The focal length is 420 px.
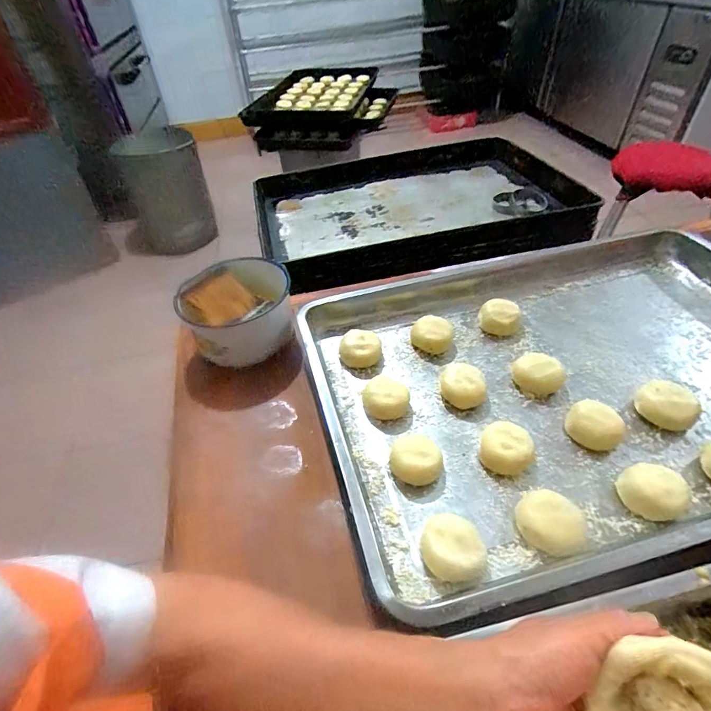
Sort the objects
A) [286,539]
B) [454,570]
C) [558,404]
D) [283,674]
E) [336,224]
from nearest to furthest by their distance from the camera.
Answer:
[283,674] < [454,570] < [286,539] < [558,404] < [336,224]

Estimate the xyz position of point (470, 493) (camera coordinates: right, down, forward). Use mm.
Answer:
(111, 135, 414)

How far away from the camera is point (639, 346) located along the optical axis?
1.784ft

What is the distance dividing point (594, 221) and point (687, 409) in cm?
42.4

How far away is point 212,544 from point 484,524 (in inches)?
10.10

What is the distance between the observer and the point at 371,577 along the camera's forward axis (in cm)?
32.2

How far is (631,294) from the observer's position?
1.971ft

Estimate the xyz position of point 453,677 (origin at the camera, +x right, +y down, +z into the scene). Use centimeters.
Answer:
(4.8, 15.9, 20.8)

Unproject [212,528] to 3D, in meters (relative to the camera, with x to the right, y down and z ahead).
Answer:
(-0.142, 0.170, 0.403)

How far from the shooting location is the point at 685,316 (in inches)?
22.78

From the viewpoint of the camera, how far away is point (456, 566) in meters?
0.349

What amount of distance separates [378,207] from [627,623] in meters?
0.848

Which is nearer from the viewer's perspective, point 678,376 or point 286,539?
point 286,539

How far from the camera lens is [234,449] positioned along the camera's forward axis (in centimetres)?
46.4

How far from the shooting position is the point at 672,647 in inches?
8.48

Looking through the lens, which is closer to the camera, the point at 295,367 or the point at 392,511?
the point at 392,511

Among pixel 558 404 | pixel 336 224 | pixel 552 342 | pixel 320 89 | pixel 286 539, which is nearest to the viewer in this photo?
pixel 286 539

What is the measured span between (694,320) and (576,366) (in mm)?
187

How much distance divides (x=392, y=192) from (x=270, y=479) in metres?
0.734

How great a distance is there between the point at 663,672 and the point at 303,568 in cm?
25.9

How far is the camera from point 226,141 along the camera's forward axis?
220.3 cm

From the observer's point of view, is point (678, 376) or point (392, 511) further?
point (678, 376)

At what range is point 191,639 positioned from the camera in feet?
0.777
